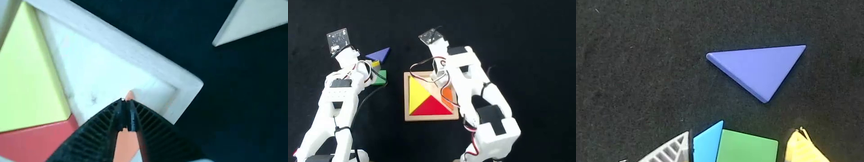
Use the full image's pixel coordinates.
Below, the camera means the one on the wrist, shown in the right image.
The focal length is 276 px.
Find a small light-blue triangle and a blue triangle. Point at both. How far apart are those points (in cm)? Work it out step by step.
Small light-blue triangle: at (706, 149), depth: about 15.5 cm
Blue triangle: at (759, 69), depth: about 17.0 cm
Gap across the image: about 5.7 cm
Depth gap = 17.0 - 15.5 = 1.5 cm
Straight-line distance = sqrt(gap across the image^2 + depth gap^2) = sqrt(5.7^2 + 1.5^2) = 5.9 cm
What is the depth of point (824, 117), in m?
0.18
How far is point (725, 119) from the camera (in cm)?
16.9
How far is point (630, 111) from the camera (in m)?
0.16
